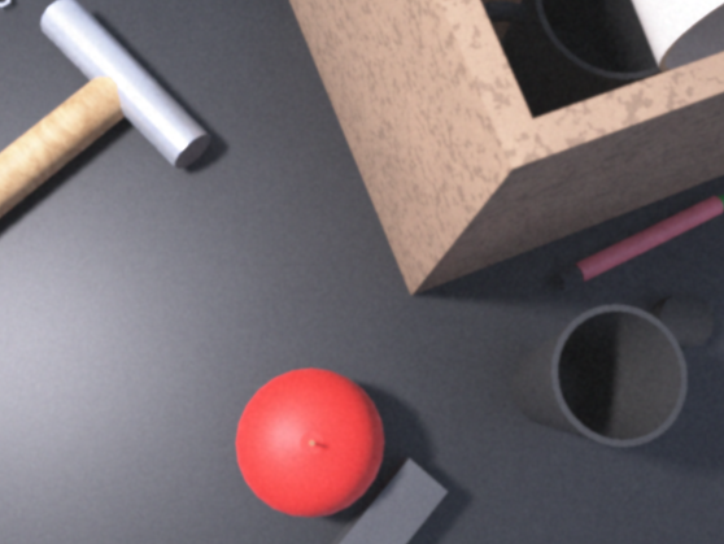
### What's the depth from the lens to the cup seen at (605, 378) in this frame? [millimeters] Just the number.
411

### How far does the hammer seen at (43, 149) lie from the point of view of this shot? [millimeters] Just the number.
420

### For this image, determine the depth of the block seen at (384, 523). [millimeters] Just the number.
387

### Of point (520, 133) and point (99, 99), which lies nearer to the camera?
point (520, 133)

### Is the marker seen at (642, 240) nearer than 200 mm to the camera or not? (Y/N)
N.

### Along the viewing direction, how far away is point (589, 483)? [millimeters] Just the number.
428

